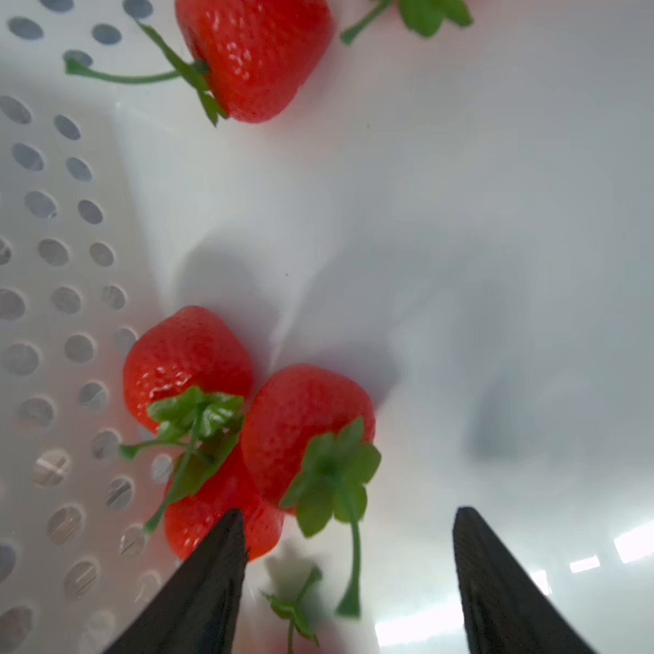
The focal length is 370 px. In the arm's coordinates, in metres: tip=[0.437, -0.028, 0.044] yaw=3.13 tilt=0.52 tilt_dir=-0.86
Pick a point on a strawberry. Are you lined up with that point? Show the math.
Strawberry: at (312, 455)
Where the gripper would land: (356, 522)
Gap right in the picture ≈ -0.008 m
Gap up in the picture ≈ 0.019 m
Picture right, in the arm's axes = (cos(yaw), sin(yaw)) = (cos(3.13), sin(3.13)) = (-1.000, 0.012)
Picture up, in the arm's axes = (-sin(yaw), cos(yaw)) = (-0.012, -1.000)
Move = gap right × picture right + gap up × picture up = -0.008 × (-1.000, 0.012) + 0.019 × (-0.012, -1.000) = (0.008, -0.019) m
Target = tip + move = (0.437, -0.028) + (0.008, -0.019) = (0.445, -0.047) m
Distance to move = √(0.008² + (-0.019)²) = 0.021 m
Lined up (within 0.02 m)? 0.021 ≥ 0.02, so no
